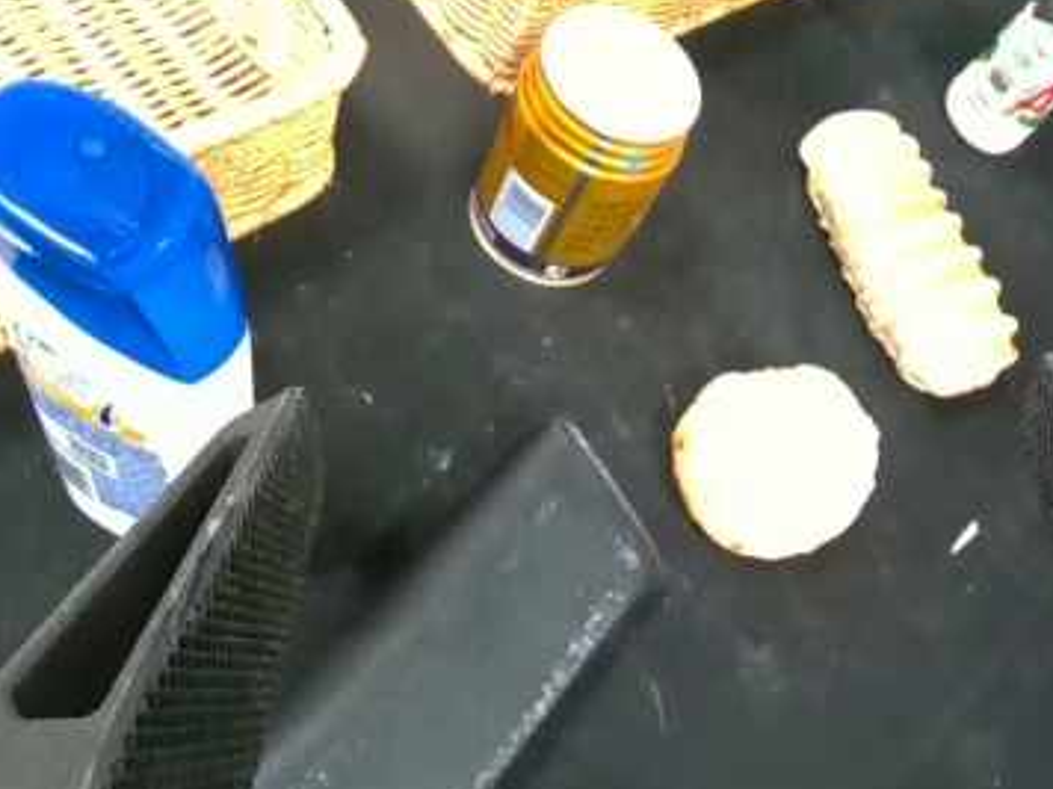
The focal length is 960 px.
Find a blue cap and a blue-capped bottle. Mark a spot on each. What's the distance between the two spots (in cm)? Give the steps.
Blue cap: at (96, 205), depth ≈ 16.7 cm
Blue-capped bottle: at (110, 267), depth ≈ 16.6 cm
Difference across the image ≈ 1.1 cm
Depth difference = 16.7 - 16.6 = 0.1 cm
Straight-line distance = √(difference across the image² + depth difference²) = √(1.1² + 0.1²) = 1.1 cm
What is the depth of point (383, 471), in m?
0.337
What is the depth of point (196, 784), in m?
0.085
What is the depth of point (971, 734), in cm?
38.4
